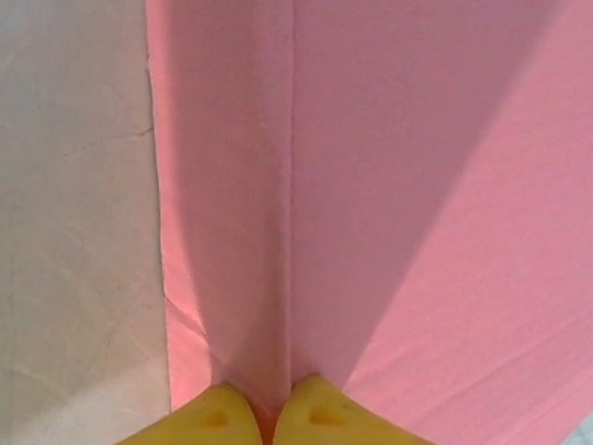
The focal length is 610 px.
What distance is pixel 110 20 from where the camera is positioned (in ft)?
0.259

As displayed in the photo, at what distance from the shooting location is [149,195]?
0.303ft

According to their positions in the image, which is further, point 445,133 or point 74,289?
point 445,133

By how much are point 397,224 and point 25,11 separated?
3.27 inches

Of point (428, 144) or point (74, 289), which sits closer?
point (74, 289)

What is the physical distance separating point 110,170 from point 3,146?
0.016m

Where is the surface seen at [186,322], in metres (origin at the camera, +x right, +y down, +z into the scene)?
(-0.018, 0.016, 0.099)

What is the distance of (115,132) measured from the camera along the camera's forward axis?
0.279ft

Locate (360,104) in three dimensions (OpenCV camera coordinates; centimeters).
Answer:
(1.1, -2.1, 10.7)

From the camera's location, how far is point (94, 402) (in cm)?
9.8

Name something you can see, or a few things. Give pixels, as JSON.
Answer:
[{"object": "box", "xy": [286, 286]}]

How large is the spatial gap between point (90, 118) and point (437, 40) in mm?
70

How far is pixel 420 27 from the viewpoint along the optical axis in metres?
0.113

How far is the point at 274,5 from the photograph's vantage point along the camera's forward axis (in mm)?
81

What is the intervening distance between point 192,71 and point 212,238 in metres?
0.025

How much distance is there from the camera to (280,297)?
3.54 inches

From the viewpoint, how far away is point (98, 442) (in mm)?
102

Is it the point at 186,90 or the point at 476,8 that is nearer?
the point at 186,90
